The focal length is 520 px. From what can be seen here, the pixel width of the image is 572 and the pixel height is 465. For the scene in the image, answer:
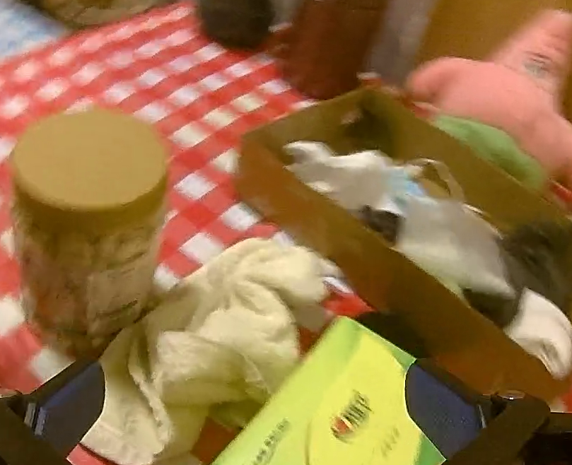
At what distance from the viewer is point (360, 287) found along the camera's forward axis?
42.1 centimetres

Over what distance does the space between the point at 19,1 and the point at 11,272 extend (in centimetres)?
206.9

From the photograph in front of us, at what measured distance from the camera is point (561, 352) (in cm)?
35.9

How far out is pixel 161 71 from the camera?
0.63 meters

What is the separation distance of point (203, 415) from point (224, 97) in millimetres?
416

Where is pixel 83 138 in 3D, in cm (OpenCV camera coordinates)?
(-12.0, -5.7, 29.7)

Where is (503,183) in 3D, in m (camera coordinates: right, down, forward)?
(0.233, -0.053, 0.530)

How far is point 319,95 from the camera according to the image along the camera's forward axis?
66.2 centimetres

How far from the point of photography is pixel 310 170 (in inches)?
18.38

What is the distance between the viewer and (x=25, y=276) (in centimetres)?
29.2

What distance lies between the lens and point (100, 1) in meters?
2.02

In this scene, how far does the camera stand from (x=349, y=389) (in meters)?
0.28

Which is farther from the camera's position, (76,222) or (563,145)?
(563,145)

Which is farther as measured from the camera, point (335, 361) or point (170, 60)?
point (170, 60)

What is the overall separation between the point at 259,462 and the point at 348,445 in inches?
1.84

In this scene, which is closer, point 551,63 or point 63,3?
point 551,63

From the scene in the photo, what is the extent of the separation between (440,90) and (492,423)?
0.57 m
